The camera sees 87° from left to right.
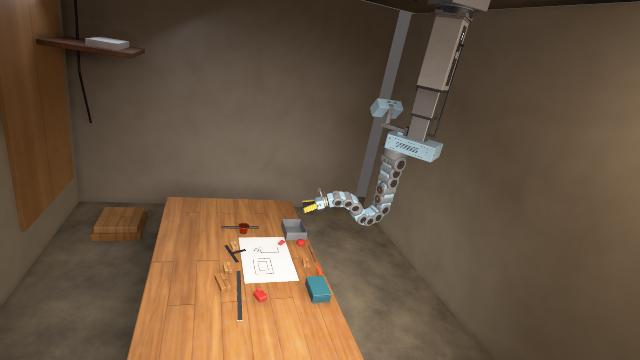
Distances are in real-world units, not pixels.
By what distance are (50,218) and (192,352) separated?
243.9 cm

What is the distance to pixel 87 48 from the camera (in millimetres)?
2535

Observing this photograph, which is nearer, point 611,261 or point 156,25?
point 611,261

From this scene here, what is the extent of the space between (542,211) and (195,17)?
3363mm

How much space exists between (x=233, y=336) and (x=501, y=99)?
8.246ft

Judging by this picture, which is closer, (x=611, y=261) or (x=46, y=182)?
(x=611, y=261)

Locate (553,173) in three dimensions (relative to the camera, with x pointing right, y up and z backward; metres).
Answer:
(1.537, 0.043, -2.215)

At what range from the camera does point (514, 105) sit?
2.521 metres

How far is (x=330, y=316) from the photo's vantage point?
167.8 centimetres

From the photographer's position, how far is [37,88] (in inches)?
99.12

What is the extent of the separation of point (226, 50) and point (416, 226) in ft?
8.806

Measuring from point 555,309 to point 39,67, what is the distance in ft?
13.139

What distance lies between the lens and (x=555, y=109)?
222.5 centimetres

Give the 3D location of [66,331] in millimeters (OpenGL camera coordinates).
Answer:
(-1635, -977, -2170)

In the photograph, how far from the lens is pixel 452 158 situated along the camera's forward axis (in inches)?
122.73

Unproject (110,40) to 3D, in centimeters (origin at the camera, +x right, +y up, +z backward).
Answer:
(-172.1, 114.6, -276.5)

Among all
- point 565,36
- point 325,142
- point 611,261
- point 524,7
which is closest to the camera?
point 611,261

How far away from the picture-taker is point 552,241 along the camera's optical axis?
2.198m

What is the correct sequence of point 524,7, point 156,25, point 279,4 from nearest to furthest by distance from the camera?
point 524,7
point 156,25
point 279,4

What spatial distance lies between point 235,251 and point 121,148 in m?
2.285

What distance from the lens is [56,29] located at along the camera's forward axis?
277.7cm

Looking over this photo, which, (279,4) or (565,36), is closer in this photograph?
(565,36)

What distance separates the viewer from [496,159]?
2650 mm
